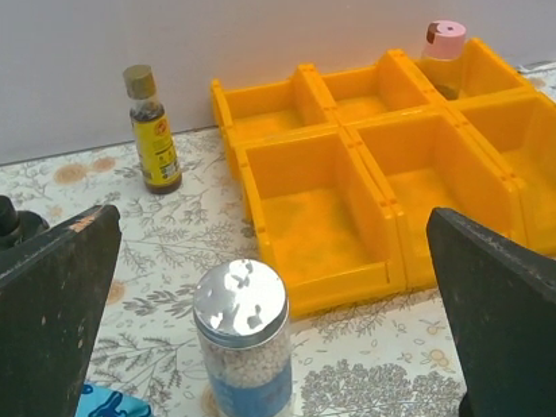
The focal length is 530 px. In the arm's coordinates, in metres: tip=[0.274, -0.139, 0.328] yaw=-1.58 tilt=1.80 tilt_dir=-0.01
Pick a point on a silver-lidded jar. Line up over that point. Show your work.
Silver-lidded jar: at (239, 302)
Where the gripper would land: below the image
Offset right in the image ≈ -0.024 m
Offset up in the image ≈ 0.092 m
Image right, in the arm's axes = (cos(yaw), sin(yaw)) = (cos(-1.58), sin(-1.58)) = (-0.009, -1.000)
Image up, in the arm's axes = (-sin(yaw), cos(yaw)) = (1.000, -0.009)
Move = offset right × image right + offset up × image up = -0.024 × (-0.009, -1.000) + 0.092 × (1.000, -0.009) = (0.092, 0.023) m
New position = tip + move = (0.274, -0.139) + (0.092, 0.023) = (0.366, -0.116) m
Length of the move = √(0.092² + 0.023²) = 0.095 m
Lined up before the move (within 0.02 m)? 0.095 ≥ 0.02, so no
